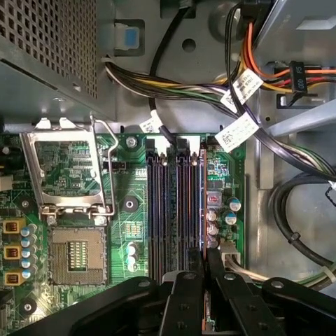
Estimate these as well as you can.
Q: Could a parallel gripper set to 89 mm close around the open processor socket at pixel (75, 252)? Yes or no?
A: yes
